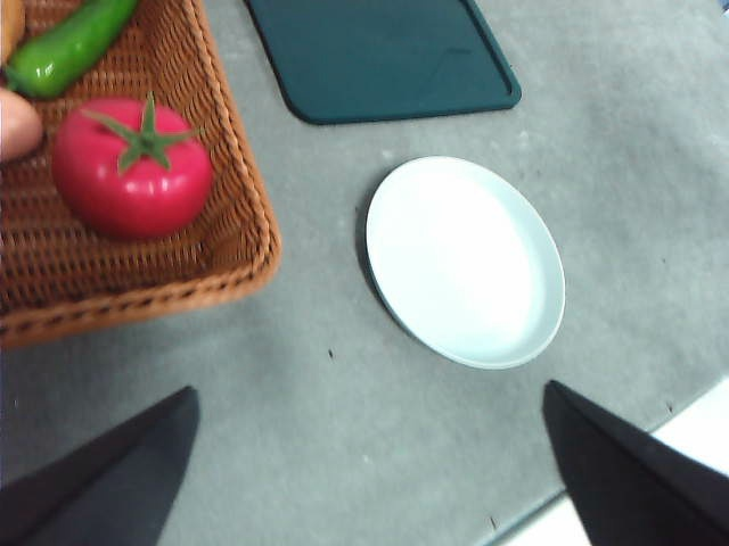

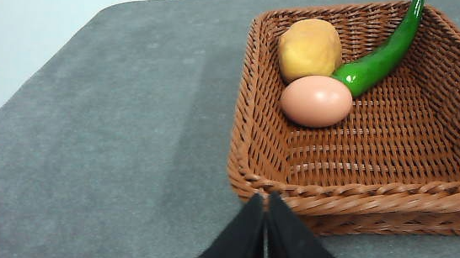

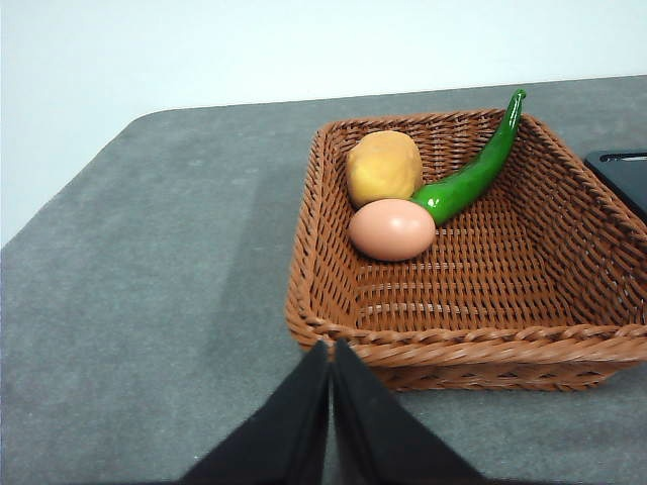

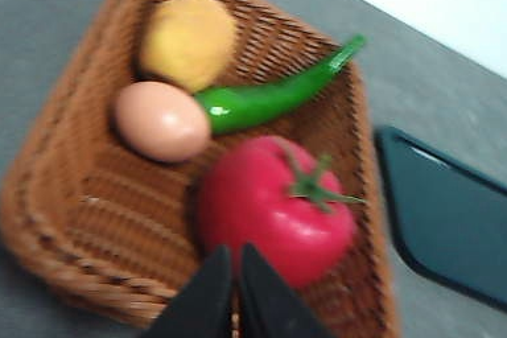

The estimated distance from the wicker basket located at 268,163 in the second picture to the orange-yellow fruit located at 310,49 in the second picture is 13.1 cm.
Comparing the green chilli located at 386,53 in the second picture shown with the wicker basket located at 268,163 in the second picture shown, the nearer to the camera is the wicker basket.
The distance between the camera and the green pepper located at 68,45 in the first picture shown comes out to 32.7 cm.
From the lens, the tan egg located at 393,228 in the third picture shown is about 30.6 cm away.
